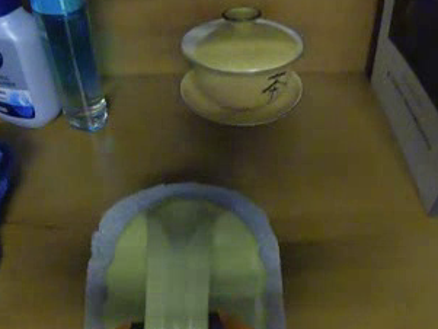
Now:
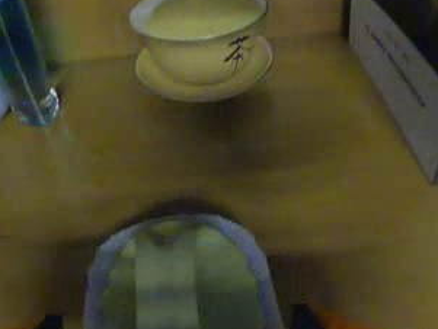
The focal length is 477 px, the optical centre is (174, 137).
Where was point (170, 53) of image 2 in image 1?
[214, 80]
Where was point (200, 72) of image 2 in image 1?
[238, 99]
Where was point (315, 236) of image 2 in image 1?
[324, 249]
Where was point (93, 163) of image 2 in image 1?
[137, 170]
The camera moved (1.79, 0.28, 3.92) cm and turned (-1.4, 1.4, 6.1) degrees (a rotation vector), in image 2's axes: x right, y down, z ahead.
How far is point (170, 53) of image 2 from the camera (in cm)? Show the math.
In image 1: (214, 80)
Lens distortion: too large to triangulate
Depth by eye ≈ 27.5 cm
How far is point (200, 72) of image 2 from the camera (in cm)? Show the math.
In image 1: (238, 99)
Lens distortion: too large to triangulate
Depth by eye ≈ 28.2 cm
